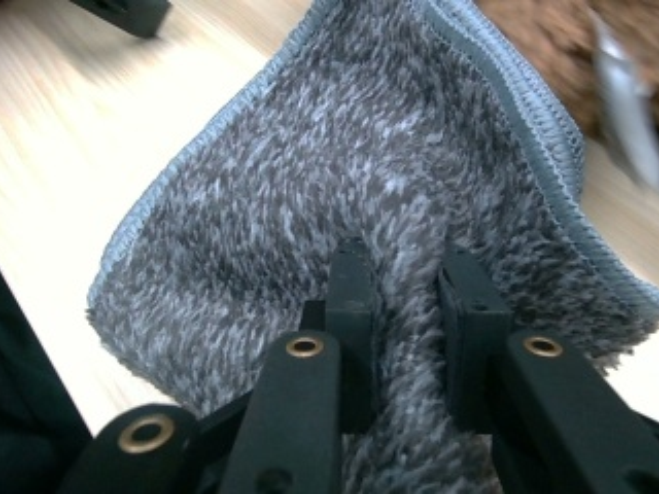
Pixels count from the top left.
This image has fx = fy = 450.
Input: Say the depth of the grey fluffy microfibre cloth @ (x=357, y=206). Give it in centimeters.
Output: 11.5 cm
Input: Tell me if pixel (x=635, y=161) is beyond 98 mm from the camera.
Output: yes
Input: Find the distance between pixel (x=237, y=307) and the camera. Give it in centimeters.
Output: 11.4 cm
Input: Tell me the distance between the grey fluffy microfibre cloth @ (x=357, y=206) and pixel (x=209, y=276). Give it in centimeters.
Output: 4.3 cm
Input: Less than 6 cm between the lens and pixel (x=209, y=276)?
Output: no
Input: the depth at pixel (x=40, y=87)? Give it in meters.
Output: 0.232 m
